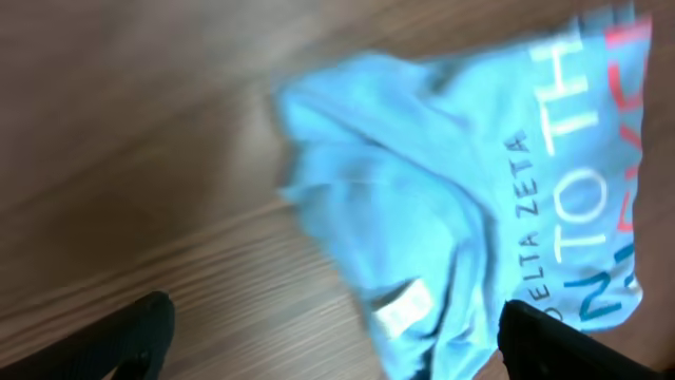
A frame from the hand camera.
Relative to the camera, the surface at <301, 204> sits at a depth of 0.21 meters.
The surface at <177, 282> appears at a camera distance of 0.20 meters.
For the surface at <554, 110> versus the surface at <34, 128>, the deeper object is the surface at <554, 110>.
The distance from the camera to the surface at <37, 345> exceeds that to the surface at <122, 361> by 0.11 meters.
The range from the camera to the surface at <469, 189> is 0.21 meters.
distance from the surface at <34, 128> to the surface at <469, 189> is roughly 0.23 meters
